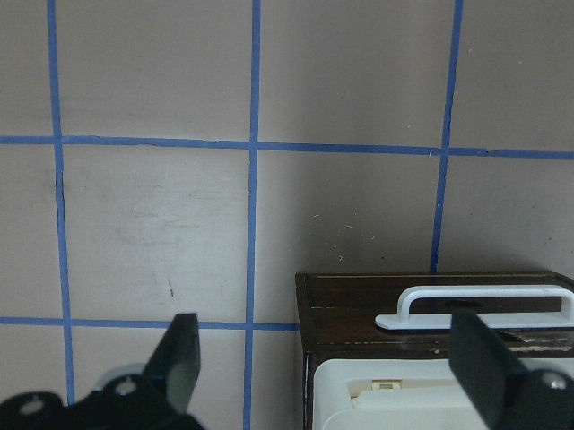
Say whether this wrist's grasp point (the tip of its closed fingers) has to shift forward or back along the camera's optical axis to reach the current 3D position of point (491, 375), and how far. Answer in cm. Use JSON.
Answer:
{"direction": "back", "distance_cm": 4.7}

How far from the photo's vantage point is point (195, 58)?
49.6 cm

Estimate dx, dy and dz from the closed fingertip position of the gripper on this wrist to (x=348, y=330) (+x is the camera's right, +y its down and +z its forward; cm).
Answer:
(3.8, 6.8, 22.6)

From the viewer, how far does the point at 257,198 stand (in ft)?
1.717

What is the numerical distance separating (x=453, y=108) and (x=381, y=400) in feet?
1.218

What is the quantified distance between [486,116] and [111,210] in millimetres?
478

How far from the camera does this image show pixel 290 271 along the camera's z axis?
1.766ft

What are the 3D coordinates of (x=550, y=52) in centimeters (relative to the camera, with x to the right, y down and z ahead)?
(31.1, -19.6, 50.7)

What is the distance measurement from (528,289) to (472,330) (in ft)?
1.118

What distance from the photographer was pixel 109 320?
1.775 ft

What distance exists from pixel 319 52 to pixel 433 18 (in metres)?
0.141

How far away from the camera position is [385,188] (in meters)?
0.526

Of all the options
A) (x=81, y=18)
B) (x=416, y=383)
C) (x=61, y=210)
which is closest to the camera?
(x=416, y=383)

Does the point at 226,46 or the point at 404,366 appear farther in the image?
the point at 226,46

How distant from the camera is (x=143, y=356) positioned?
0.550 meters

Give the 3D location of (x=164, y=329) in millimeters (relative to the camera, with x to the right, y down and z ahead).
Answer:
(-169, 150, 545)

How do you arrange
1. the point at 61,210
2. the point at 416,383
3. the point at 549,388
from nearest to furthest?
the point at 549,388 → the point at 416,383 → the point at 61,210

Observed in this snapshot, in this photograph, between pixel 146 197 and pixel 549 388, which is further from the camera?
pixel 146 197

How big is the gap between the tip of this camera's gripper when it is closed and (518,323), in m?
0.312

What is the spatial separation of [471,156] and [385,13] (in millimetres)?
202

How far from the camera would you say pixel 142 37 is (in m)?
0.491

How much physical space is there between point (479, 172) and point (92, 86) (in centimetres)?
48.3

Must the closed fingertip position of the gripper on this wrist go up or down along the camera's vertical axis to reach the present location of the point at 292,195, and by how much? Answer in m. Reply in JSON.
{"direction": "up", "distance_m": 0.061}

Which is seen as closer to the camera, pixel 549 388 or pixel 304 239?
pixel 549 388

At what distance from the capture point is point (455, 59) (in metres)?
0.505

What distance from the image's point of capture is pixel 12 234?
0.521 metres

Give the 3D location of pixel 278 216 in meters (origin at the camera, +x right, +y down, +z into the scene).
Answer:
(-0.020, 0.003, 0.527)
